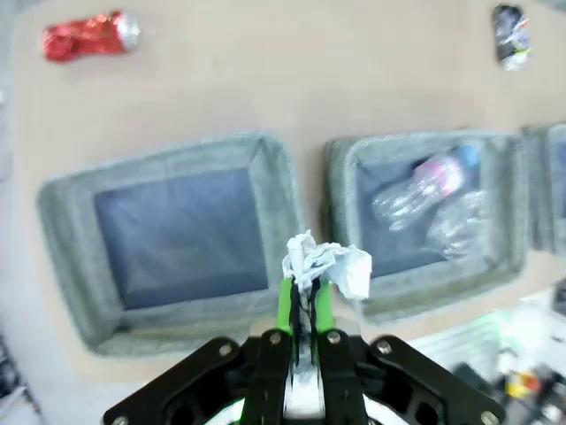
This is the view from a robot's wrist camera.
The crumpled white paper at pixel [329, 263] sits 13.0 centimetres from the camera.
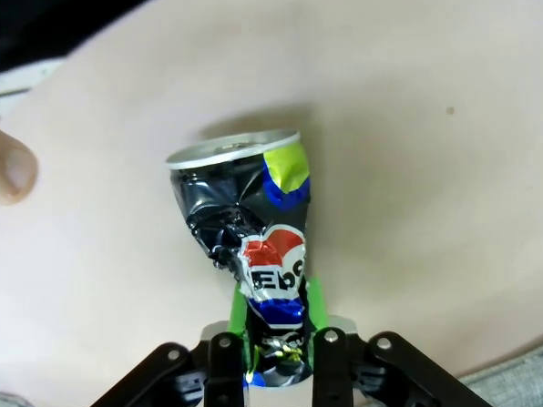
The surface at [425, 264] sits 15.6 centimetres from the camera.
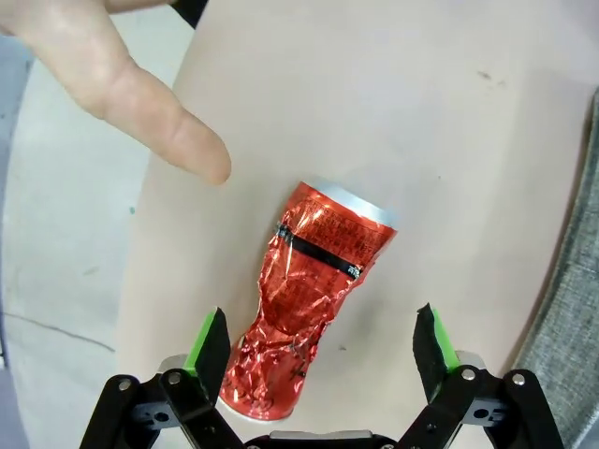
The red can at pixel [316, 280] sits 14.8 centimetres from the camera.
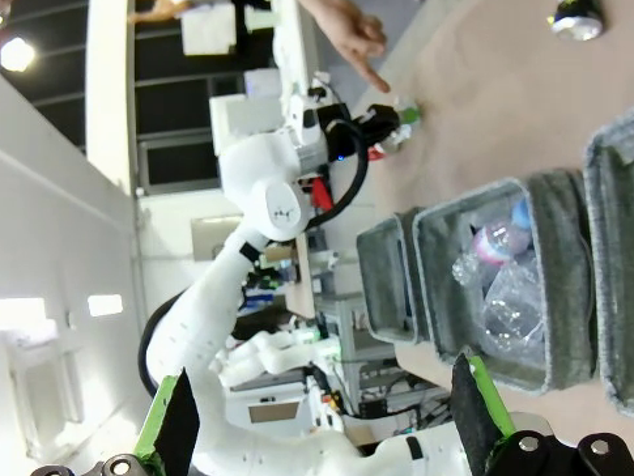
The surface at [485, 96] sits 60.1 centimetres from the camera.
